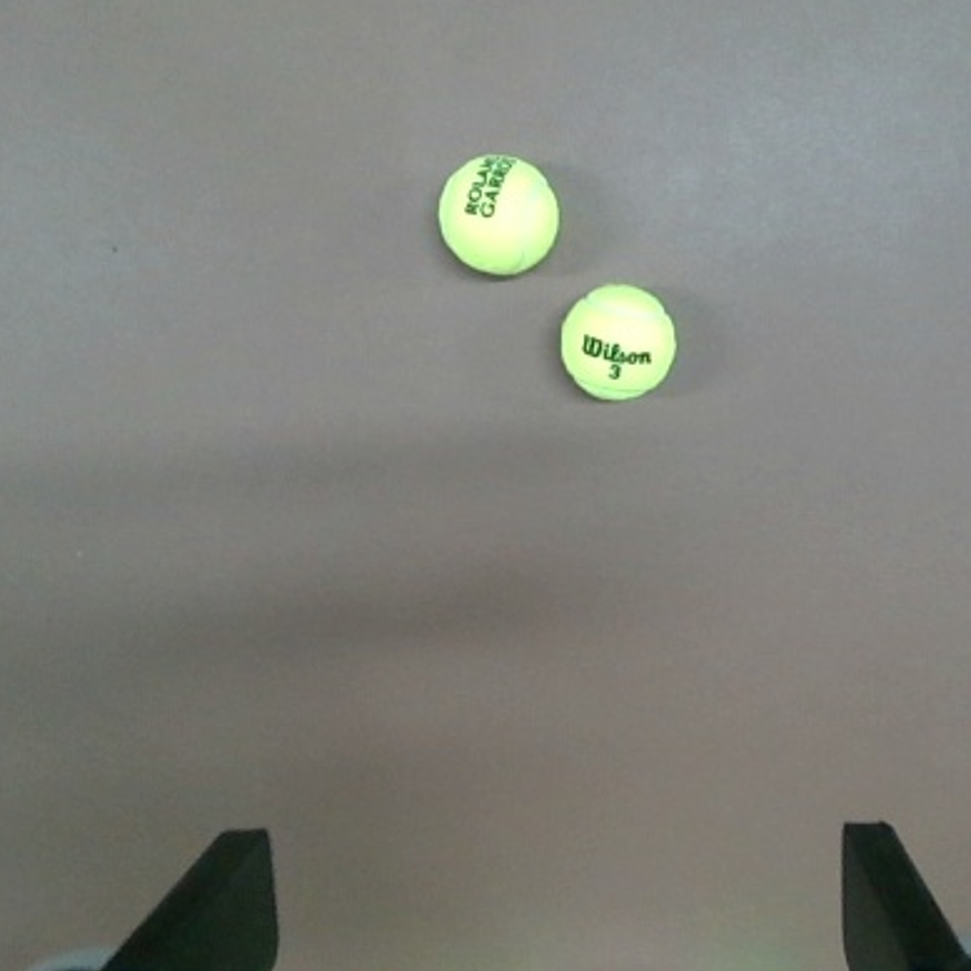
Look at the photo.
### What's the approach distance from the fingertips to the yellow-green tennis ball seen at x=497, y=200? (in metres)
0.387 metres

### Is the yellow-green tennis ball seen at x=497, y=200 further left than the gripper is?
Yep

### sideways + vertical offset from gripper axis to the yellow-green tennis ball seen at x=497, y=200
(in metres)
Left 0.054 metres, then up 0.175 metres

